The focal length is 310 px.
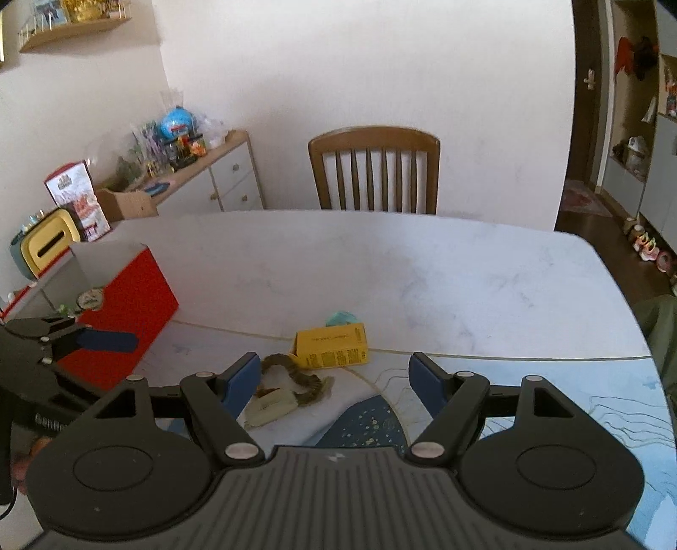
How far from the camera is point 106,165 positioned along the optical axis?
2.513 ft

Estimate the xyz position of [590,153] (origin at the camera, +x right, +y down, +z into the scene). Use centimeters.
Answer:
(216.4, -107.0, 182.7)

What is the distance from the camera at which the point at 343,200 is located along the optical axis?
1.125 metres

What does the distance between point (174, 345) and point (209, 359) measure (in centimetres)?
6.6

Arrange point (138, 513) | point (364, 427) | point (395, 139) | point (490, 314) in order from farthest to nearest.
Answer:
point (395, 139) > point (490, 314) > point (364, 427) > point (138, 513)

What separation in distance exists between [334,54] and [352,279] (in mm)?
895

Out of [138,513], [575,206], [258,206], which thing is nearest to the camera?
[138,513]

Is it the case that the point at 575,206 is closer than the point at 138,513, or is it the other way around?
the point at 138,513

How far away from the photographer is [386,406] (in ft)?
0.903

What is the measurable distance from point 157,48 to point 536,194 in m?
1.663

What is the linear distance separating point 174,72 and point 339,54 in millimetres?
712

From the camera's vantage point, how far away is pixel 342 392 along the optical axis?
29.3cm

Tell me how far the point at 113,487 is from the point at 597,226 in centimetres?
256.2

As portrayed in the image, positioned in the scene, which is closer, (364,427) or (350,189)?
(364,427)

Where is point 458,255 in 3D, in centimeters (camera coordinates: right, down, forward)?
(18.0, -3.7, 42.9)

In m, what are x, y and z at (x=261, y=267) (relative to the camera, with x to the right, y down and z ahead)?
(-0.108, -0.022, 0.472)

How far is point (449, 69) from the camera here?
82.4cm

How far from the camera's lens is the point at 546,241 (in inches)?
16.73

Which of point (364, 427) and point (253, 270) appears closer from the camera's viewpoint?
point (364, 427)

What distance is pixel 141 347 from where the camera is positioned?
0.357 meters

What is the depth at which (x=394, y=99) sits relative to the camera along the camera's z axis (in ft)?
3.095

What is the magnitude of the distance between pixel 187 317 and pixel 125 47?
115.8 cm

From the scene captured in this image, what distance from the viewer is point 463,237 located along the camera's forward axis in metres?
0.461
